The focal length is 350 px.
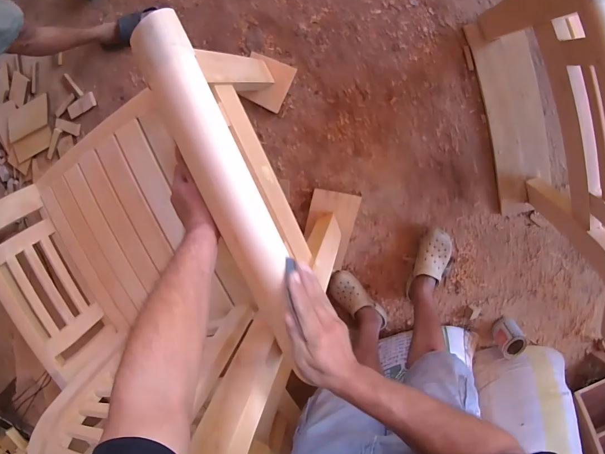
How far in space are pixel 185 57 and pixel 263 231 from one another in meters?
0.25

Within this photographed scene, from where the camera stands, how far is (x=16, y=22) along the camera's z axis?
0.47 meters

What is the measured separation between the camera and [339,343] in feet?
1.39

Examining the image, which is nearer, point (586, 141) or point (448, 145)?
point (586, 141)

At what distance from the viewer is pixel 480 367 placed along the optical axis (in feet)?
3.72

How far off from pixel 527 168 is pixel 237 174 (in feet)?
3.14

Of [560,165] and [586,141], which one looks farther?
[560,165]

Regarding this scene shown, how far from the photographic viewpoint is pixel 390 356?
1099 millimetres

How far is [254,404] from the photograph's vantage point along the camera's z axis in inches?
19.18

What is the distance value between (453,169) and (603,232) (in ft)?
1.72

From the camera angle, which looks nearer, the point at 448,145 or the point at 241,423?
the point at 241,423

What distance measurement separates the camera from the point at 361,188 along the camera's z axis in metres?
1.08

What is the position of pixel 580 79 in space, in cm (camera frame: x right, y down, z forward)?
(54.3, -28.2, 45.5)

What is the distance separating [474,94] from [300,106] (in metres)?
0.54

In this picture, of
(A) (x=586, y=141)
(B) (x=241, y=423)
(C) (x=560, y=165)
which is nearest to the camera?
(B) (x=241, y=423)

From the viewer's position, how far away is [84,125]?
119.8cm

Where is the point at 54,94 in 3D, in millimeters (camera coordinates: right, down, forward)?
(-1054, -580, 1120)

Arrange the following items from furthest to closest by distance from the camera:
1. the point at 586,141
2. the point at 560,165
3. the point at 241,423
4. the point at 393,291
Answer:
the point at 393,291 → the point at 560,165 → the point at 586,141 → the point at 241,423

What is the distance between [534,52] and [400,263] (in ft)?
2.81

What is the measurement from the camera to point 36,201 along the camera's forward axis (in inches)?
30.83

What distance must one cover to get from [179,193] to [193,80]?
0.17 m

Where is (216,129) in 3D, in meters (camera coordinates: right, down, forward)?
(-0.105, -0.122, 0.407)

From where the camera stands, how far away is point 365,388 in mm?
400
